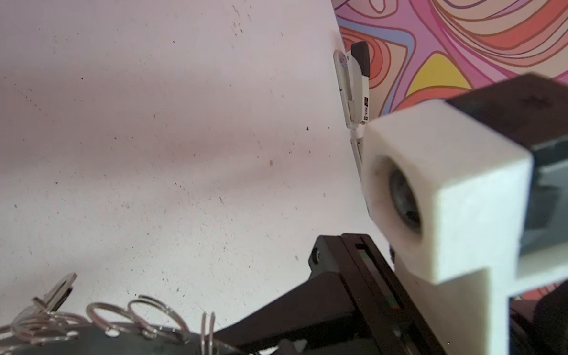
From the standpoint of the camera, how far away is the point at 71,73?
0.966 ft

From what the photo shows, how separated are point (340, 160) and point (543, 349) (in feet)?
1.561

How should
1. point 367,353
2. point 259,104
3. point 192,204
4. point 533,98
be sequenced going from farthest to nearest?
1. point 259,104
2. point 192,204
3. point 367,353
4. point 533,98

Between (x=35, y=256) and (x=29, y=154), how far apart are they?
8.4 cm

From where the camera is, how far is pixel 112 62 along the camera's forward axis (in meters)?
0.327

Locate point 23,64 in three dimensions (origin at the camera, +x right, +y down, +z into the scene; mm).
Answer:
(-241, -97, 264)

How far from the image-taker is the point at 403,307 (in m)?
0.131

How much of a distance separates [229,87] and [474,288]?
16.03 inches

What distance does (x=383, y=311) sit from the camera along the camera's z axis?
126mm

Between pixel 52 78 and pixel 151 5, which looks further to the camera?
pixel 151 5

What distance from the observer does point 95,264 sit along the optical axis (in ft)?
0.908

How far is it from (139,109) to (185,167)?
0.080 meters

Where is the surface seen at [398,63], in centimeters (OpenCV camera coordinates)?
(23.6, -22.8, 73.0)

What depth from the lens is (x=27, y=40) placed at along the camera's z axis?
27.0 cm

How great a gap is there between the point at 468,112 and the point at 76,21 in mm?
370

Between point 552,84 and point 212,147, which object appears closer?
point 552,84

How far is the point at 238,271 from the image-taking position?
0.396 meters

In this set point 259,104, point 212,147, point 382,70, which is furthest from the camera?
point 382,70

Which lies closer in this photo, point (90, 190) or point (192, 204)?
point (90, 190)

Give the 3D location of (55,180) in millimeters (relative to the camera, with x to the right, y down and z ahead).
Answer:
(-209, 3, 266)

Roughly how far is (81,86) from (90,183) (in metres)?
0.094

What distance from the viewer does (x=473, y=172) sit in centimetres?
7.0

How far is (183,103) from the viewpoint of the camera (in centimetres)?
38.6
